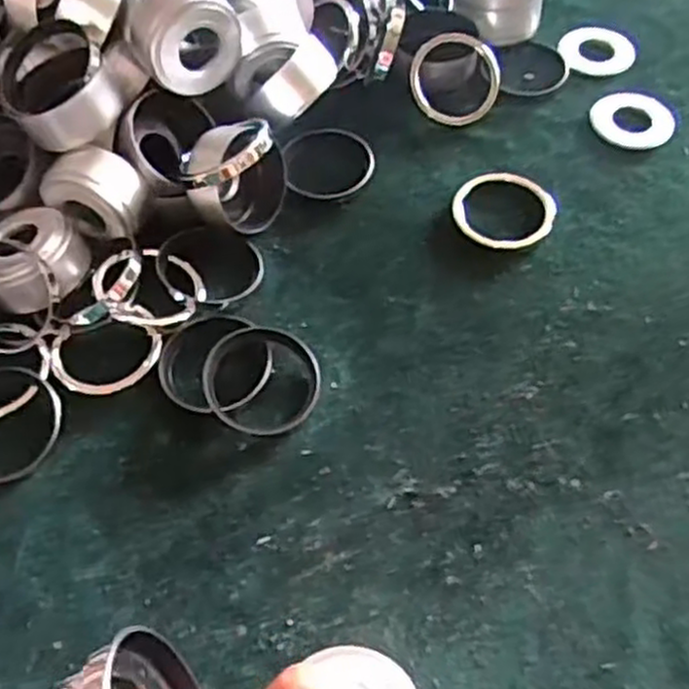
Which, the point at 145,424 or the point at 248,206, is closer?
the point at 145,424

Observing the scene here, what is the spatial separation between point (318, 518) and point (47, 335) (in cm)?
20.3

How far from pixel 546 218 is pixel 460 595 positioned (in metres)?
0.256

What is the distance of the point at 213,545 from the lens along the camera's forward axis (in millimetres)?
413

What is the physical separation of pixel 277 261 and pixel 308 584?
8.40 inches

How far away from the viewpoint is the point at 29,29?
1.620 feet

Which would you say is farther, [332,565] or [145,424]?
[145,424]

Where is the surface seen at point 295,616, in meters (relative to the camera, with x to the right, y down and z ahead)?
(-0.025, 0.137, 0.392)

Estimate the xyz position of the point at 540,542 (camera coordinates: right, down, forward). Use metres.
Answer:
(0.103, 0.104, 0.409)

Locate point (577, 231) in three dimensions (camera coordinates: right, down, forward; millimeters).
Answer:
(157, -76, 519)

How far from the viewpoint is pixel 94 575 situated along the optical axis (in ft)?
1.332

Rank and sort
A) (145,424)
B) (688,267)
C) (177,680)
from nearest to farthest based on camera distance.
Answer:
1. (177,680)
2. (145,424)
3. (688,267)

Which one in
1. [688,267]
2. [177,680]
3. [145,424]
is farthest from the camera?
[688,267]

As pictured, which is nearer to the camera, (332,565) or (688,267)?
(332,565)

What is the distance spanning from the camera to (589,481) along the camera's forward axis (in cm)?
42.6

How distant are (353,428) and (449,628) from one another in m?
0.119

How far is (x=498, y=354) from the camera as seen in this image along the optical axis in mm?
471

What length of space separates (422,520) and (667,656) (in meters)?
0.133

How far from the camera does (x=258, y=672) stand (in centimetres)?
37.8

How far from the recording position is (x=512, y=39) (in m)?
0.606

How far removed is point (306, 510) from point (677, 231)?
0.312m

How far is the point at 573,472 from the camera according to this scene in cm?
42.8

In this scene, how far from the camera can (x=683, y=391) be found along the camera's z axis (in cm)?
45.6
